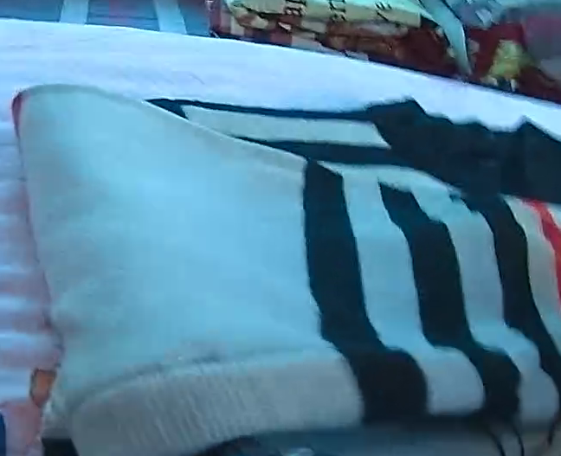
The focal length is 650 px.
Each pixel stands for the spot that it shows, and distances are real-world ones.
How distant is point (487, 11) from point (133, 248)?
1.466m

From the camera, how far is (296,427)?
163 millimetres

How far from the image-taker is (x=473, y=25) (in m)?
1.439

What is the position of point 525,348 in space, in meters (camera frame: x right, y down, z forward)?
(0.092, 0.042, 0.224)

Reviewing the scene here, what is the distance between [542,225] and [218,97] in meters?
0.192

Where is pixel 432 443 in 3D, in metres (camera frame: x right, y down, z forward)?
(0.050, 0.065, 0.192)

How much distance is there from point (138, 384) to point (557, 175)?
1.060ft

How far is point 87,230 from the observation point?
0.648 ft

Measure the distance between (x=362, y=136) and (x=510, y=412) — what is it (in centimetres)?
18.4

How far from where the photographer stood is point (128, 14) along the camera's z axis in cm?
133.5

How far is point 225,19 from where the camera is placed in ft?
3.989

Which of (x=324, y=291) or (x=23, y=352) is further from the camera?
(x=324, y=291)

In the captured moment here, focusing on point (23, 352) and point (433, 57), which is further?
point (433, 57)

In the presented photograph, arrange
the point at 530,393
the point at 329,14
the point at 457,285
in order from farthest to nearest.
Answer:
the point at 329,14, the point at 457,285, the point at 530,393

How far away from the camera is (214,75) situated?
0.394 meters

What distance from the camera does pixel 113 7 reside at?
4.469 feet

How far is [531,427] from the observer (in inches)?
8.20

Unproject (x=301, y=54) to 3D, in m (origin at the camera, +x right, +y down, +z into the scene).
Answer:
(0.019, -0.124, 0.458)

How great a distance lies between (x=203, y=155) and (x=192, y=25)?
1.157 metres

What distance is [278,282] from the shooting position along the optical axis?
0.209 meters

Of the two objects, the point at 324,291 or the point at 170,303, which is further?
the point at 324,291

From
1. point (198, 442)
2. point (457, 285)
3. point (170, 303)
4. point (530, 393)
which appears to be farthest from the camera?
point (457, 285)

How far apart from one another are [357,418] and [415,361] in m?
0.030
